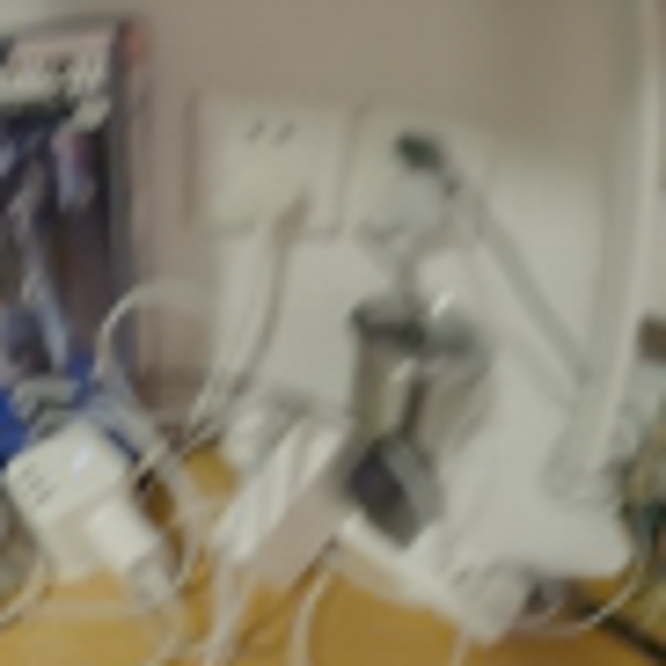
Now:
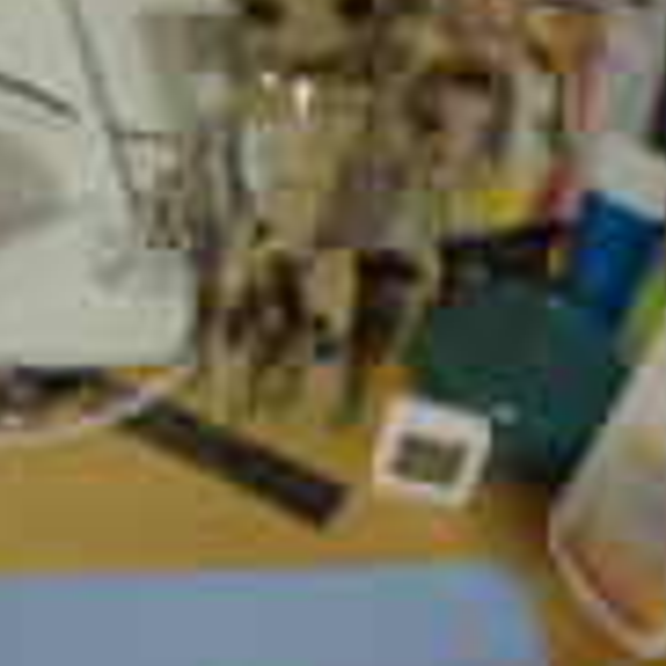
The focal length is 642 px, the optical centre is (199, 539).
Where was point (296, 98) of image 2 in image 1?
out of view
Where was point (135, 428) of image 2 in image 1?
[605, 628]
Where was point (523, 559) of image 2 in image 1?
out of view
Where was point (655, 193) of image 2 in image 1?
out of view
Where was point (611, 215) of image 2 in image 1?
out of view
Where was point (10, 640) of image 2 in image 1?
out of view
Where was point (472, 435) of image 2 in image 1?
out of view
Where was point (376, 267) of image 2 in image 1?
out of view
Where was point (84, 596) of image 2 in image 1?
out of view
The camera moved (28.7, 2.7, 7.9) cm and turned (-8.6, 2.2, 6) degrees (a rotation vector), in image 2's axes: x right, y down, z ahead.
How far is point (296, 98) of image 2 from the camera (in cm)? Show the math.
Match in image 1: out of view, so can't triangulate
Depth ~ 21.7 cm
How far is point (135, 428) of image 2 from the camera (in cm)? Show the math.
Match in image 1: (605, 628)
Lens distortion: too large to triangulate
Depth ~ 29.4 cm
